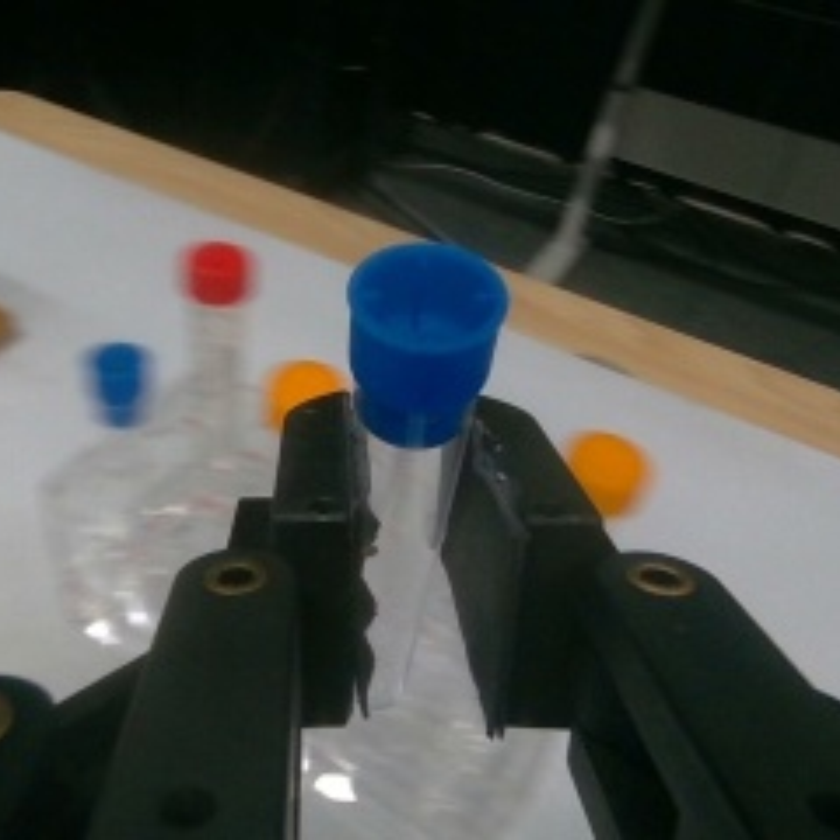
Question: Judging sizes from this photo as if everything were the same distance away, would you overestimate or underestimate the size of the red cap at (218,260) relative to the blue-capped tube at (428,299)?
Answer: underestimate

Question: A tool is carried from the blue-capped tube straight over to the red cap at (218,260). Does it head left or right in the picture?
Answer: left

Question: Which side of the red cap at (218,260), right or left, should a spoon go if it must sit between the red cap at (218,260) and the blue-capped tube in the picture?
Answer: right

